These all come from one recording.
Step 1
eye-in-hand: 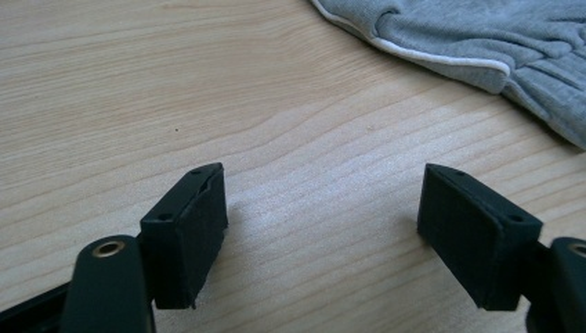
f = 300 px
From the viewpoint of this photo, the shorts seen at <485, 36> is 13.5 cm away.
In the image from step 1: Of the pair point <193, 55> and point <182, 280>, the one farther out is point <193, 55>.
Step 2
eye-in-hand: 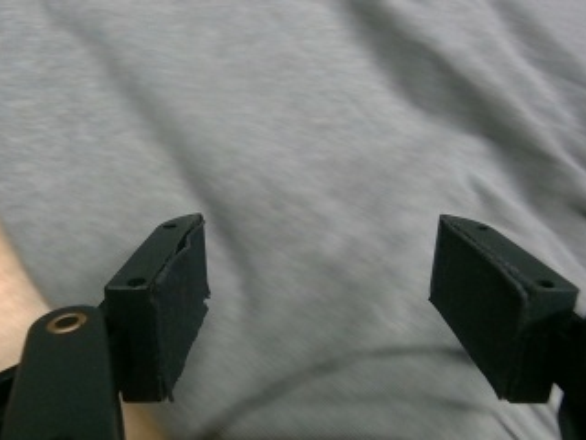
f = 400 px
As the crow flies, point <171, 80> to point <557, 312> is 16.7 cm.
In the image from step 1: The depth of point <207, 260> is 7.8 cm.
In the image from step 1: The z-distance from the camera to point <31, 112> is 13.2 cm.
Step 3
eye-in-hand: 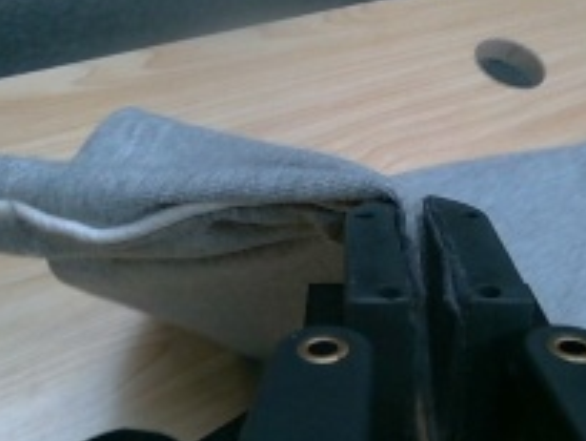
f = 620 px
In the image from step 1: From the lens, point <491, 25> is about 13.7 cm away.
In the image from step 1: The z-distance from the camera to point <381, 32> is 14.0 cm.
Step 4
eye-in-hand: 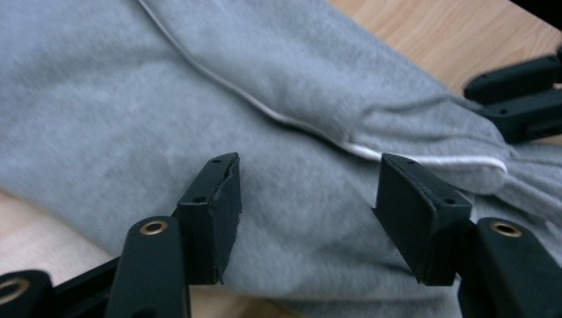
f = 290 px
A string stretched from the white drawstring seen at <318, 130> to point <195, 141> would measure 6.1 cm.
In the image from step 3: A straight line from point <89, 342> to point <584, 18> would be 40.8 cm long.
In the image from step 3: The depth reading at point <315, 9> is 144.6 cm.
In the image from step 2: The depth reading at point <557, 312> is 7.1 cm.
